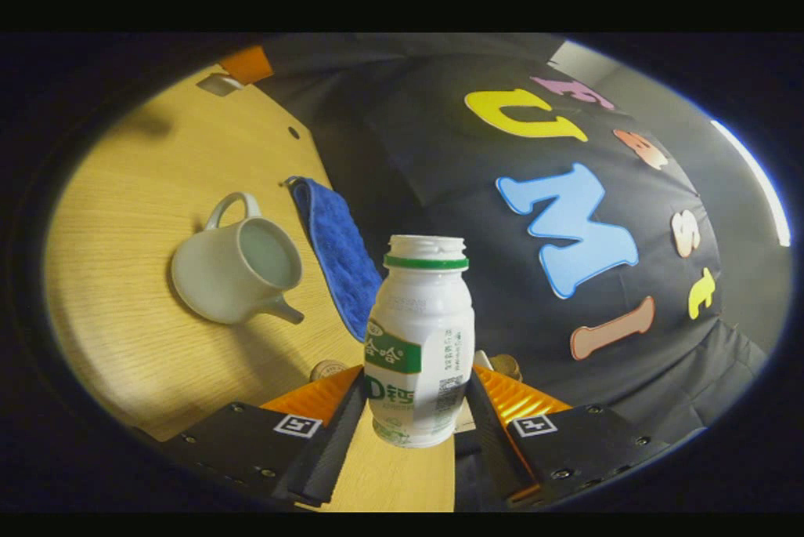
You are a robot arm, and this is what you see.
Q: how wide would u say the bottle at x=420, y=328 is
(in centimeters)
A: I'd say 5.1 centimeters.
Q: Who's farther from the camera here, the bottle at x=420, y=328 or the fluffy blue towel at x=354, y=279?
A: It's the fluffy blue towel.
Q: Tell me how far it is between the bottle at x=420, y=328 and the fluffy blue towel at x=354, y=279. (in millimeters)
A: Straight line: 339 millimeters.
